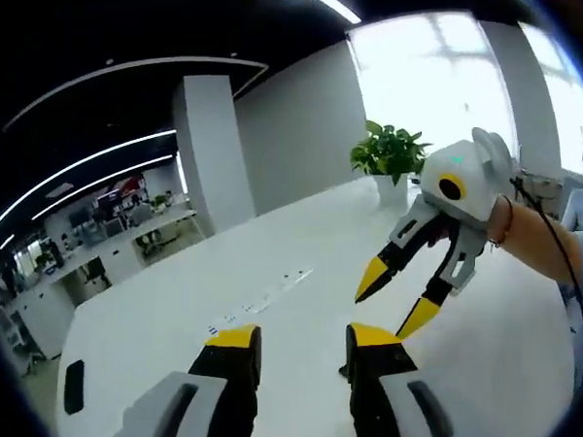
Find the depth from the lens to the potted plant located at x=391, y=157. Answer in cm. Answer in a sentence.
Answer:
In camera coordinates, the potted plant located at x=391, y=157 has a depth of 68.3 centimeters.
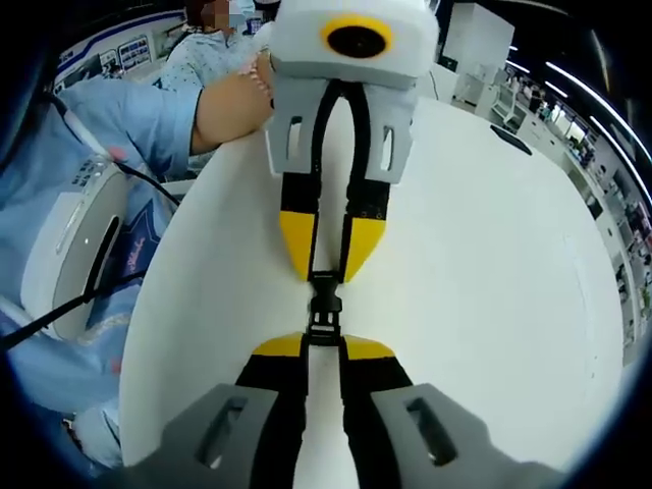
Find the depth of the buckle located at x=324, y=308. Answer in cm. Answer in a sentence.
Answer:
In camera coordinates, the buckle located at x=324, y=308 has a depth of 13.2 centimeters.
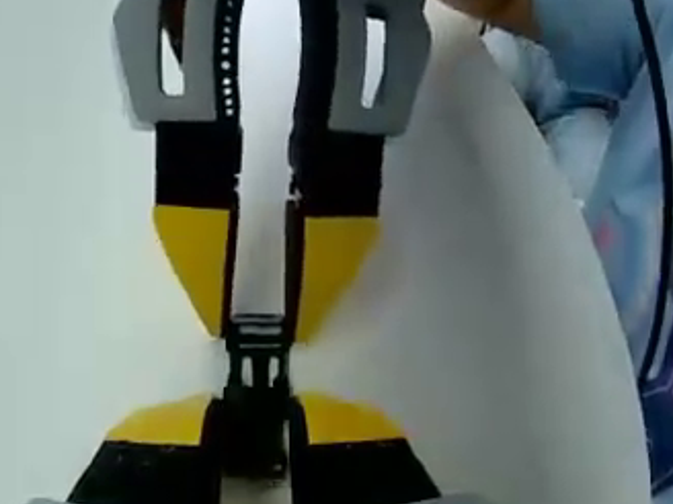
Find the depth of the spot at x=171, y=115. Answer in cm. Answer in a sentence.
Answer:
In camera coordinates, the spot at x=171, y=115 has a depth of 9.3 centimeters.
